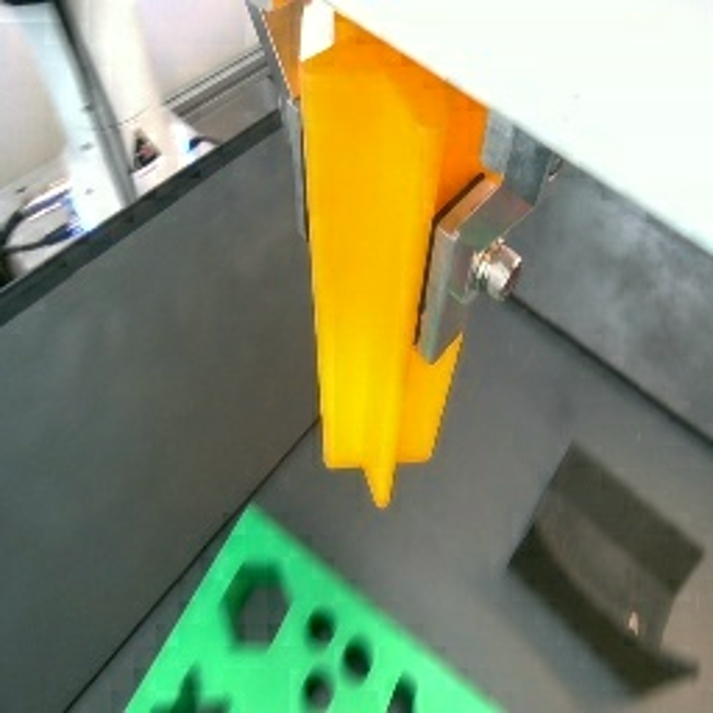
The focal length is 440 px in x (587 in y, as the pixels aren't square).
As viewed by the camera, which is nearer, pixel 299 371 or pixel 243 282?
pixel 243 282

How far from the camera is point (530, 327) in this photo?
527 mm

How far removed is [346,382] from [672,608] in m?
0.375

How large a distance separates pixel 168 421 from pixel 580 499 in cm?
38.2

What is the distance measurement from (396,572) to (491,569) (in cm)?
8.6

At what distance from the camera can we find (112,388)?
0.355m

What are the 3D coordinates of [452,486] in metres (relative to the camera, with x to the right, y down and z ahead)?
(0.103, 0.094, 0.431)

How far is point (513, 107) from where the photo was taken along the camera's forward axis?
7.2 centimetres

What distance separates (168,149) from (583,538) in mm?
555

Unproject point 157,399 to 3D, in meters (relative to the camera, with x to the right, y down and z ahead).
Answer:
(-0.164, 0.026, 0.374)

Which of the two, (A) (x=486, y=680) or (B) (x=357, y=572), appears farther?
(B) (x=357, y=572)

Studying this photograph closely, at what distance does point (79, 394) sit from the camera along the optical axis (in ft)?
1.123

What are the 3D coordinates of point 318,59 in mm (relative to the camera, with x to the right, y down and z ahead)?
(-7, -57, 110)

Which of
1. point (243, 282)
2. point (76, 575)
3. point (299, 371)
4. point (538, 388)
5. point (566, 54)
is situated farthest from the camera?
point (538, 388)

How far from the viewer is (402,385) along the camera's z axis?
0.521 ft

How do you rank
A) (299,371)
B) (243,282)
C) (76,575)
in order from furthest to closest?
(299,371) → (243,282) → (76,575)

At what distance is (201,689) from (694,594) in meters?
0.417

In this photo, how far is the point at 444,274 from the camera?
0.121 metres

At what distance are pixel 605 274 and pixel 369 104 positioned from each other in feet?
1.561

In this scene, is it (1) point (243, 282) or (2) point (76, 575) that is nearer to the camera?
(2) point (76, 575)

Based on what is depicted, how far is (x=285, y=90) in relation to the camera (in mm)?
126

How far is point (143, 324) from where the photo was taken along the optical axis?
36.8 cm

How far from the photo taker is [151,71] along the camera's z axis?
1.604ft
